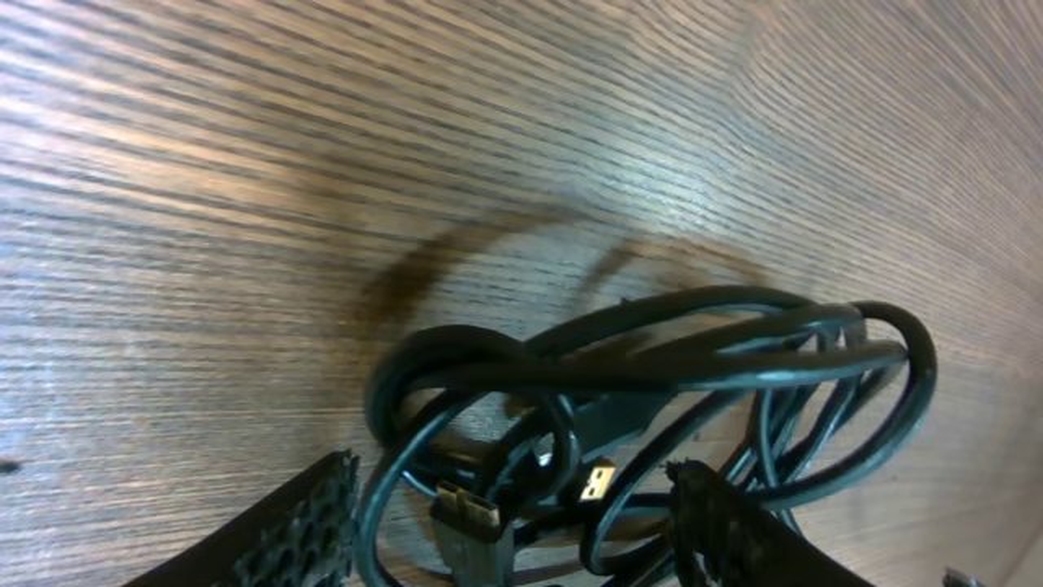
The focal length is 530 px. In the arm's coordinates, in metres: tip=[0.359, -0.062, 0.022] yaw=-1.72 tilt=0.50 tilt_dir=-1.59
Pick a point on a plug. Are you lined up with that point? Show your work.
Plug: at (473, 532)
Going straight down, the gripper lands at: (469, 417)
Gap right in the image ≈ -0.004 m
Gap up in the image ≈ -0.023 m
Image right, in the arm's axes = (cos(yaw), sin(yaw)) = (cos(-1.72), sin(-1.72)) = (-0.149, -0.989)
Image up, in the arm's axes = (-sin(yaw), cos(yaw)) = (0.989, -0.149)
Move = gap right × image right + gap up × image up = -0.004 × (-0.149, -0.989) + (-0.023) × (0.989, -0.149) = (-0.022, 0.007) m
Goal = tip + move = (0.359, -0.062) + (-0.022, 0.007) = (0.337, -0.055) m
Length of the move = √((-0.022)² + 0.007²) = 0.023 m
Lined up (within 0.02 m)? 0.023 ≥ 0.02, so no
